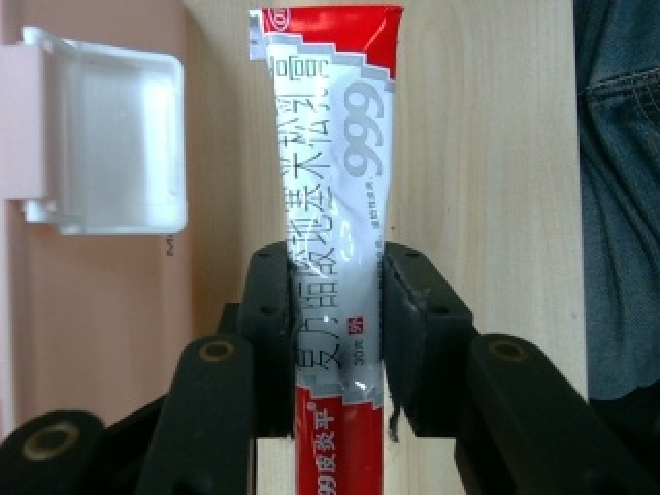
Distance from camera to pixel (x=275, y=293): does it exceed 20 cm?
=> no
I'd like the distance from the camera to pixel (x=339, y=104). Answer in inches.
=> roughly 3.1 in
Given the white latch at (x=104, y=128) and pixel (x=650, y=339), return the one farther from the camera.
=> pixel (x=650, y=339)
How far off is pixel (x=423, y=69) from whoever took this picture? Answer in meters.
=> roughly 0.211 m
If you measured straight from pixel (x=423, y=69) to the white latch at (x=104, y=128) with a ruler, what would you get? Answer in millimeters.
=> roughly 154 mm
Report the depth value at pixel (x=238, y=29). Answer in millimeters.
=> roughly 215 mm
